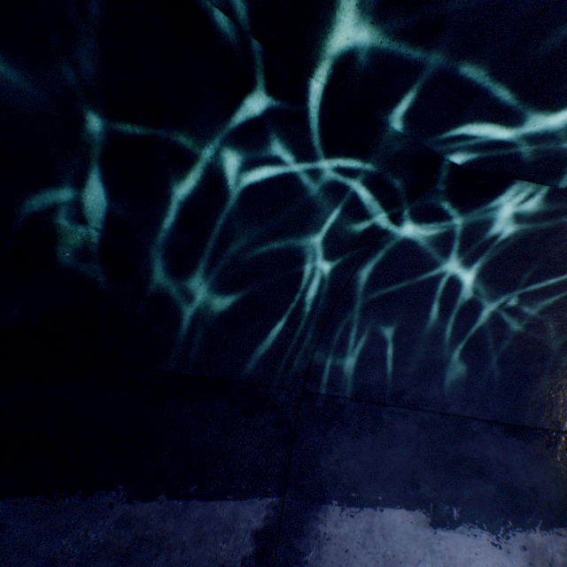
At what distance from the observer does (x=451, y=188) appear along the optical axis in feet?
6.51

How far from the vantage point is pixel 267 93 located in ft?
4.99

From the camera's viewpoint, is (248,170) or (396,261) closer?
(248,170)

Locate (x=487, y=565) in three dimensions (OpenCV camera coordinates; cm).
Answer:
(195, 269, 271)

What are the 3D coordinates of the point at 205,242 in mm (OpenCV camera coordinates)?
(-588, -312, 2150)

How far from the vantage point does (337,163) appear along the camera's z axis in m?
1.85

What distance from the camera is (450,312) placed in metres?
2.74

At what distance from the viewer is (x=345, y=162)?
72.7 inches

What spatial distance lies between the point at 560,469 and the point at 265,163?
4.24m

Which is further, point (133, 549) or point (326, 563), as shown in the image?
point (326, 563)

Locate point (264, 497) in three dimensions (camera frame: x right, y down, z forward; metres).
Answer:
(-0.17, 1.94, 2.57)

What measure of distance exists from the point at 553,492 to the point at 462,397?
1318 mm

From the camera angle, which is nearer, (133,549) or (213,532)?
(133,549)

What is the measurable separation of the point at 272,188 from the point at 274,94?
57 centimetres

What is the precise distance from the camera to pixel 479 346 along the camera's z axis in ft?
9.48

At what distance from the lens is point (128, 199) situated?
1.85 metres

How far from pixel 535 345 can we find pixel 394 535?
2.31 m

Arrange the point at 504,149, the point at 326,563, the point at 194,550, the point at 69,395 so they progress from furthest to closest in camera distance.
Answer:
the point at 326,563, the point at 194,550, the point at 69,395, the point at 504,149

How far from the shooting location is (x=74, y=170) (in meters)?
1.69

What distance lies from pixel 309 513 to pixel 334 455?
539mm

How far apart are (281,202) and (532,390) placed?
10.7 ft

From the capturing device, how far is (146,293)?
2.19 metres

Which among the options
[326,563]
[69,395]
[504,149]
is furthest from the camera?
[326,563]
